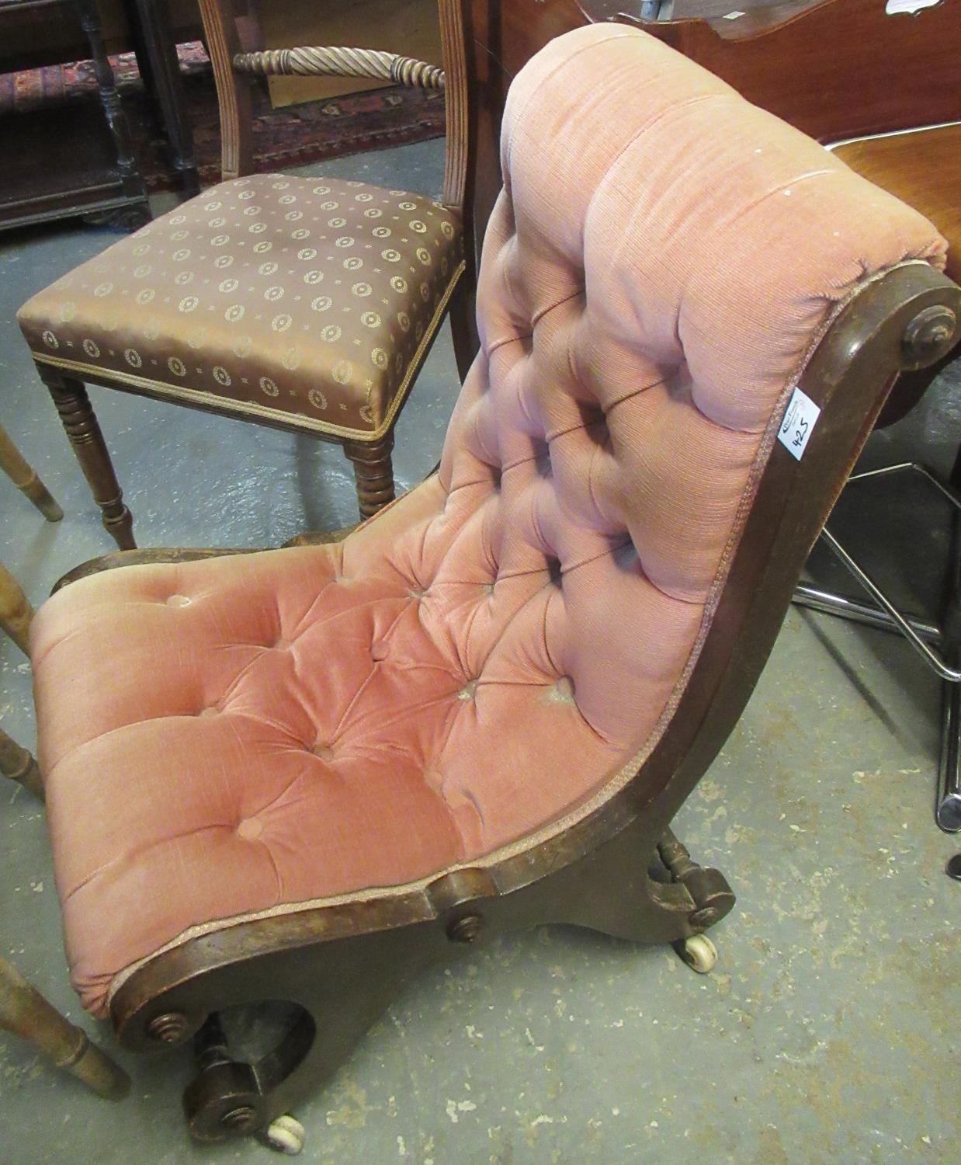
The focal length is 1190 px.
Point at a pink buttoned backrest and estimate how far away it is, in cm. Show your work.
Location: (636, 356)
Opposite edges: (584, 718), (700, 71)
Apparent size = √((700 - 584)² + (718 - 71)²) = 657 px
Actual size ≈ 48.2 cm
Distance from the camera = focal length · actual size / apparent size = 1190 · 48.2 / 657 = 87.3 cm
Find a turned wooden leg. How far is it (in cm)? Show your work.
Location: (91, 452)
Opposite edges: (49, 366), (130, 547)
Apparent size = √((130 - 49)² + (547 - 366)²) = 198 px
Actual size ≈ 24.9 cm
Distance from the camera = focal length · actual size / apparent size = 1190 · 24.9 / 198 = 149.7 cm
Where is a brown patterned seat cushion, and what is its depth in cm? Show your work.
Location: (263, 300)
Opposite edges: (22, 328), (456, 279)
Apparent size = √((456 - 22)² + (328 - 279)²) = 437 px
Actual size ≈ 50.1 cm
Distance from the camera = focal length · actual size / apparent size = 1190 · 50.1 / 437 = 136.4 cm
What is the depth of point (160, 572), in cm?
115.9
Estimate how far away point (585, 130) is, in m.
0.88
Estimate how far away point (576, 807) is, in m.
0.98
